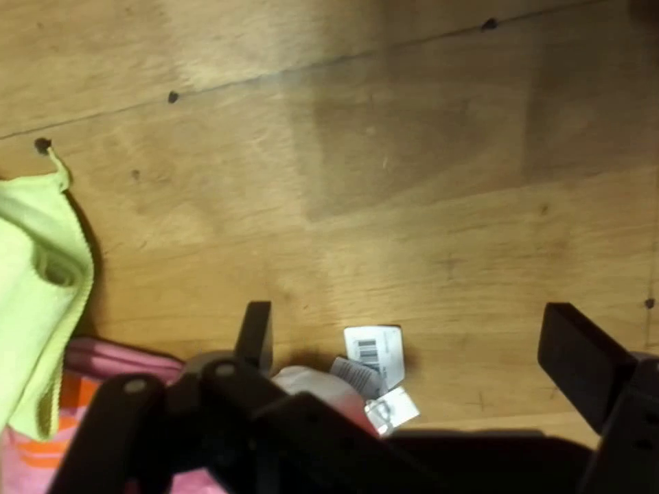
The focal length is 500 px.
Q: Guess how far the surface at column 46, row 463 is from the lens. I need it in cm. Round it.
A: The camera is 31 centimetres from the surface at column 46, row 463.
Q: Compute the depth of the surface at column 12, row 293 in camera coordinates. I need it in cm. Round it.
A: I'd say 26 centimetres.
Q: What is the depth value of the surface at column 8, row 386, in cm? Round it.
A: Around 27 centimetres.
Q: Can you tell how far the surface at column 587, row 125 is from the camera, in cm? Round it.
A: Approximately 23 centimetres.
Q: Camera-to-surface at column 220, row 108 range, in cm? Round it.
A: Looks like 24 centimetres.
Q: Are the camera and the surface at column 44, row 46 more than 30 centimetres apart? Return a boolean.
A: false
